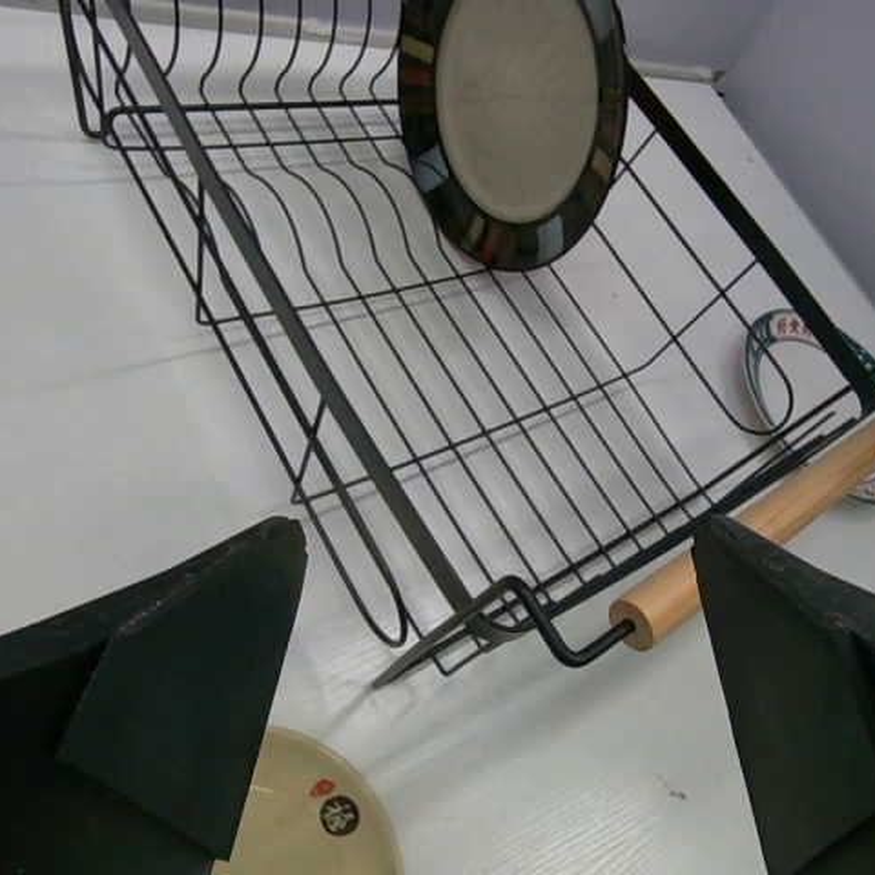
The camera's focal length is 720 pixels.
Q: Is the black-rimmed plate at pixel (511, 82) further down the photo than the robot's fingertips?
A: no
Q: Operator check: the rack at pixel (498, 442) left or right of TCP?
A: left
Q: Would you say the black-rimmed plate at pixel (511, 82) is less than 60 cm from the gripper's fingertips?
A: yes
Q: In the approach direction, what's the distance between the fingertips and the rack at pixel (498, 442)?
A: approximately 8.5 in
